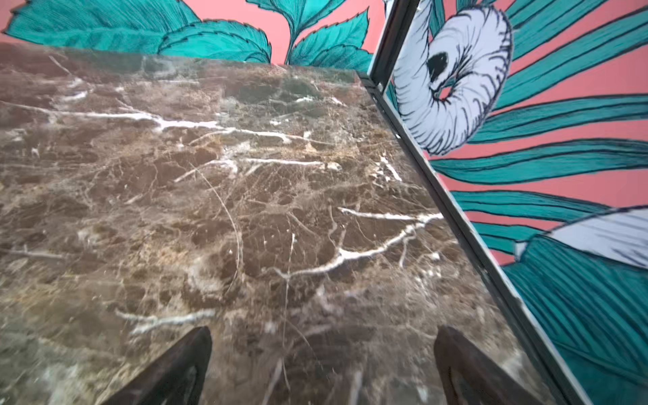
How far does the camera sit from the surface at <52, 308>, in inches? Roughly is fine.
Roughly 6 inches.
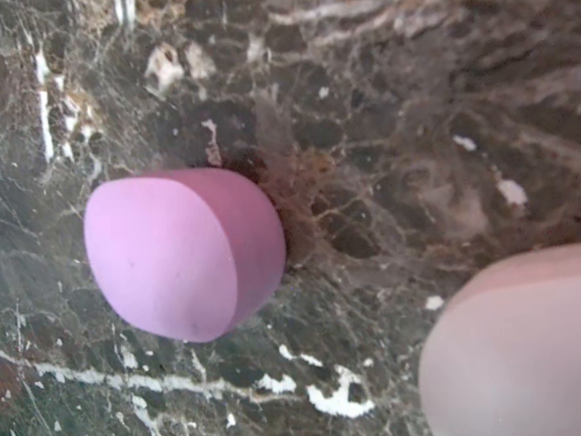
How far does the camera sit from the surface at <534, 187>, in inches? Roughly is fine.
Roughly 3 inches.
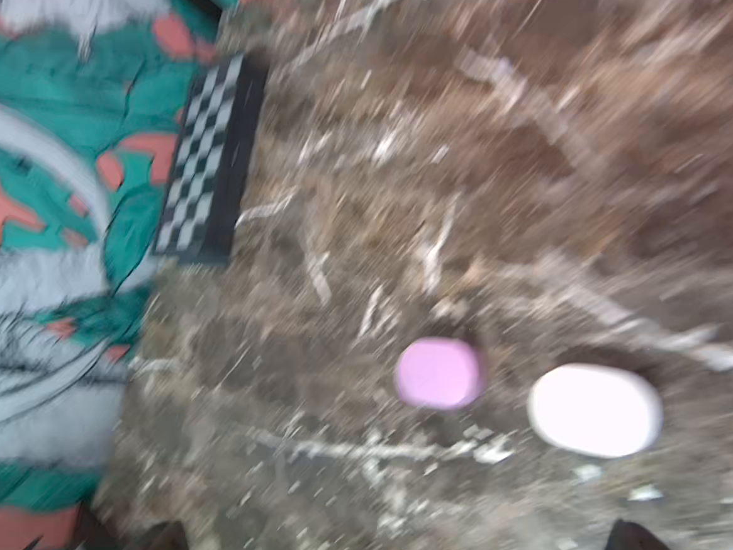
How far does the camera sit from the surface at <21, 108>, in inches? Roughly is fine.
Roughly 22 inches.
